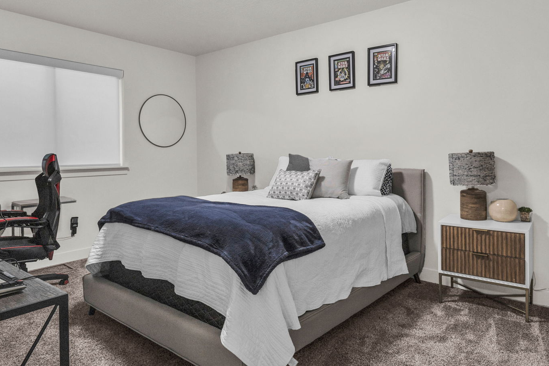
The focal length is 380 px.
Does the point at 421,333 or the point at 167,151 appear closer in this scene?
the point at 421,333

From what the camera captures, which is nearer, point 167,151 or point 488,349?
point 488,349

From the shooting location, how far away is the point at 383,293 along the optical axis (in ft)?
9.33

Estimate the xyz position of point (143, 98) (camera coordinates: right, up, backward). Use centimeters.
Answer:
(-163, 107, -480)

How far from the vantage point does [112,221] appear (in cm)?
261

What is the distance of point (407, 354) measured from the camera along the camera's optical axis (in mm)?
2181

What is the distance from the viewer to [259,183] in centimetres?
470

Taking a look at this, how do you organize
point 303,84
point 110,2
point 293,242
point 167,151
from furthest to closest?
1. point 167,151
2. point 303,84
3. point 110,2
4. point 293,242

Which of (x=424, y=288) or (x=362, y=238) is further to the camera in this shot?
(x=424, y=288)

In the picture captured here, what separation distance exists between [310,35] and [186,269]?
3040mm

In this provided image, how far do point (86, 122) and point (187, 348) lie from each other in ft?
10.9

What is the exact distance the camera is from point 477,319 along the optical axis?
8.59 feet

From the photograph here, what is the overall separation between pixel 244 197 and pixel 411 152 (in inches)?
61.9

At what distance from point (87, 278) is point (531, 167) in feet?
10.9

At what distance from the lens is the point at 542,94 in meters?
2.72

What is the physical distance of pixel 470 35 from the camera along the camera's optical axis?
118 inches

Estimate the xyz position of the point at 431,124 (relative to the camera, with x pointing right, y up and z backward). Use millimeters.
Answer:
(1392, 524, -3286)

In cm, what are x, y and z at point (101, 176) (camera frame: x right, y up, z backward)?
(-196, 9, -445)

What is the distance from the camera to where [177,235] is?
6.83 ft

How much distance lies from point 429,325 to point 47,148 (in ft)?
13.0

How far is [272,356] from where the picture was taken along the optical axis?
1.76 m

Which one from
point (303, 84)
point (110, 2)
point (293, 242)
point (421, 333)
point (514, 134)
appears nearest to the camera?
point (293, 242)

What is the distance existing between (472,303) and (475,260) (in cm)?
39
